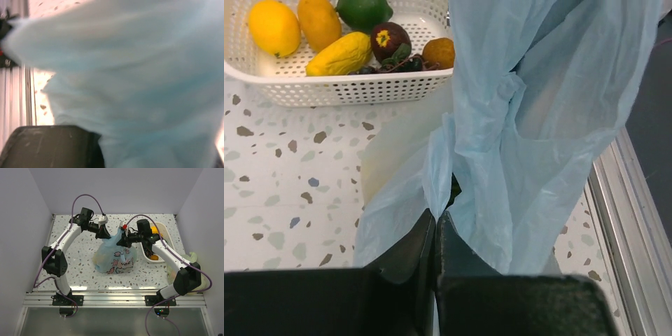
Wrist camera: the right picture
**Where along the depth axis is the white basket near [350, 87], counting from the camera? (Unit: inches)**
Looks like 14.6 in.

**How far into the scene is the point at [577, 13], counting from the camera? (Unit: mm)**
That's 108 mm.

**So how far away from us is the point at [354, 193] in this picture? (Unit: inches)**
14.7 in, roughly.

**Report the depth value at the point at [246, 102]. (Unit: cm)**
It's 40.3 cm away.

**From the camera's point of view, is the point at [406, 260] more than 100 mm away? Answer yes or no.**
no

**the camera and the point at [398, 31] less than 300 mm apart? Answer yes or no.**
no

